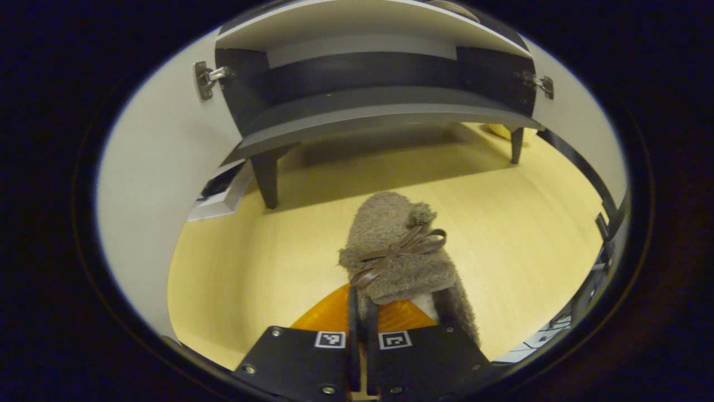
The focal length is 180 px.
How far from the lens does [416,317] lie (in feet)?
0.216
